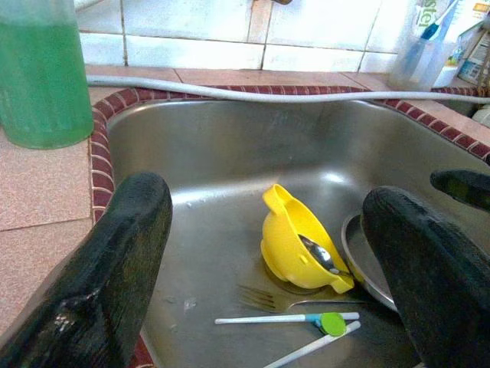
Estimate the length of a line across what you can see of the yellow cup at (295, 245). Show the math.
Physical size ≈ 12.3 cm
Opposite edges: (265, 192), (319, 287)
Size in pixels = √((319 - 265)² + (287 - 192)²) = 109 px
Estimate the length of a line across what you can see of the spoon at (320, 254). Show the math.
Physical size ≈ 6.6 cm
Opposite edges: (301, 235), (341, 275)
Size in pixels = √((341 - 301)² + (275 - 235)²) = 57 px
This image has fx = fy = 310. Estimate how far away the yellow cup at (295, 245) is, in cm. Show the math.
Depth = focal length · physical size / size in pixels = 310 · 12.3 / 109 = 35.0 cm
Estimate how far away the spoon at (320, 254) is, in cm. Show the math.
Depth = focal length · physical size / size in pixels = 310 · 6.6 / 57 = 35.9 cm
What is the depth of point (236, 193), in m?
0.464
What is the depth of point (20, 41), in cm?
19.0
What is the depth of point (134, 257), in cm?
6.9
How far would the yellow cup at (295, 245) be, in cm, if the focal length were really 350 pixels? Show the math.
Depth = focal length · physical size / size in pixels = 350 · 12.3 / 109 = 39.5 cm
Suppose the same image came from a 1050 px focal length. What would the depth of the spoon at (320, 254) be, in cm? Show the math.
Depth = focal length · physical size / size in pixels = 1050 · 6.6 / 57 = 121.6 cm
